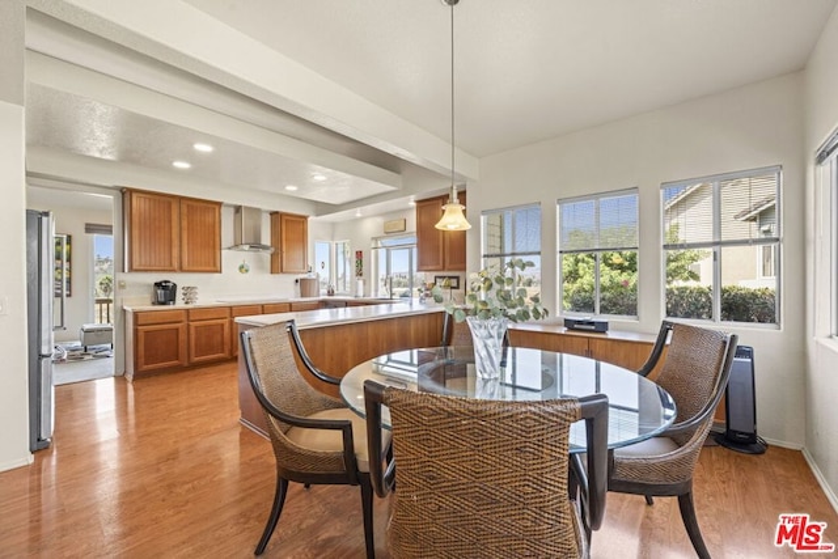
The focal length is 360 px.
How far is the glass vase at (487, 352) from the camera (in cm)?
190.8
